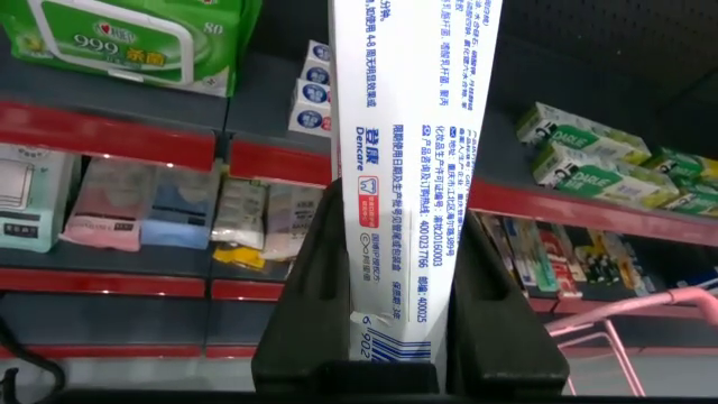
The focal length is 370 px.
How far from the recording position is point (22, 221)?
617mm

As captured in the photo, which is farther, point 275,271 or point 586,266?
point 586,266

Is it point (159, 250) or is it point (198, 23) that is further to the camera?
point (159, 250)

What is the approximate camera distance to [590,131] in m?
0.556

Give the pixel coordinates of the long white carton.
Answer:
(410, 168)

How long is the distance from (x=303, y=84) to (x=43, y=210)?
0.538 m

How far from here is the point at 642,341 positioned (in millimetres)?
1456

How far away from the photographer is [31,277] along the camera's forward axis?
644 millimetres

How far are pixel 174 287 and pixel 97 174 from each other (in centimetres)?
25.8

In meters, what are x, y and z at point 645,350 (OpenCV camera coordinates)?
(1.194, 0.601, 1.501)

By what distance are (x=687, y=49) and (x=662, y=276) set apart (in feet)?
2.508

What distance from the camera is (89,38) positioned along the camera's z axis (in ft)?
1.055

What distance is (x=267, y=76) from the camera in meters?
0.444

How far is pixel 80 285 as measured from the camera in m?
0.670

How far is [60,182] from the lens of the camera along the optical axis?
0.632 metres

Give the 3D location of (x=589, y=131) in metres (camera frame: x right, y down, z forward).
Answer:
(0.356, -0.108, 0.554)

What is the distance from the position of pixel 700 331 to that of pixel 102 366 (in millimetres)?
2296

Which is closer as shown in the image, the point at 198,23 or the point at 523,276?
the point at 198,23
